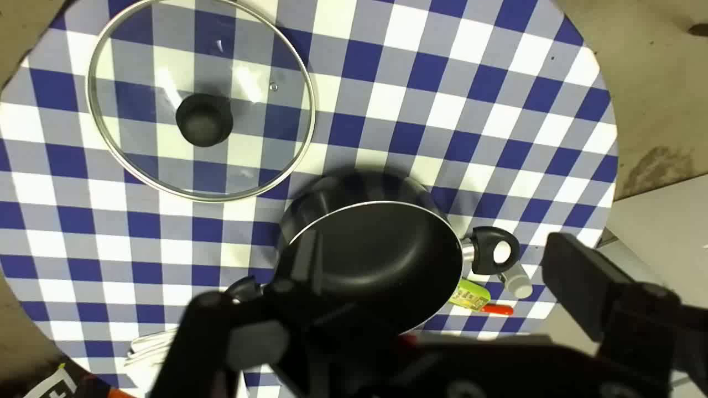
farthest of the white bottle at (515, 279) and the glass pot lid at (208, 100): the white bottle
